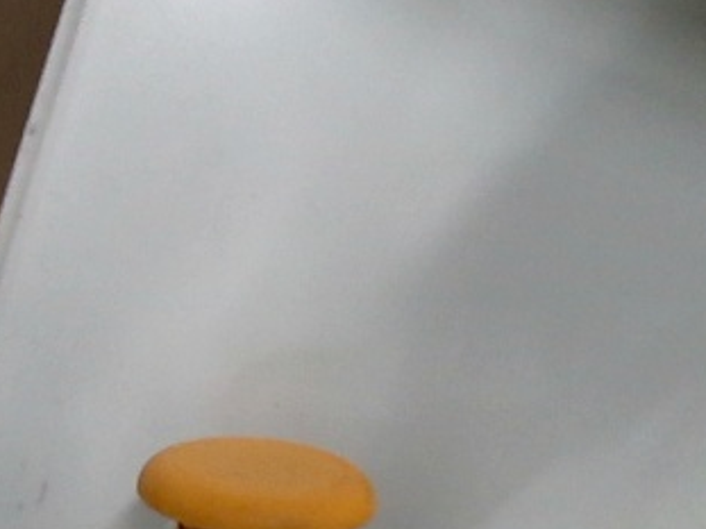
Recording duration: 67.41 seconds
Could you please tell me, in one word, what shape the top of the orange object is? Round
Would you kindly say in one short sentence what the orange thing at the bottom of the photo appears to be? It appears to be a smooth, knob-like cap, though its exact purpose isn't clear.
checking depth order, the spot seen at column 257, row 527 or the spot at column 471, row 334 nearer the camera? Closer: the spot seen at column 257, row 527
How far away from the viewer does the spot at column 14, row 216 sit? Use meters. Approximately 0.163 metres.
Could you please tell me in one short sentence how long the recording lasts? The recording lasts 67.41 seconds.
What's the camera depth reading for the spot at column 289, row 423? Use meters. Somewhere near 0.176 metres.
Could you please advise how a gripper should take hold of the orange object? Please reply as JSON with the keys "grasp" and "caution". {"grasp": "Close the fingers gently on opposite sides of its rim", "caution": "Check whether it is attached to something before pulling"}
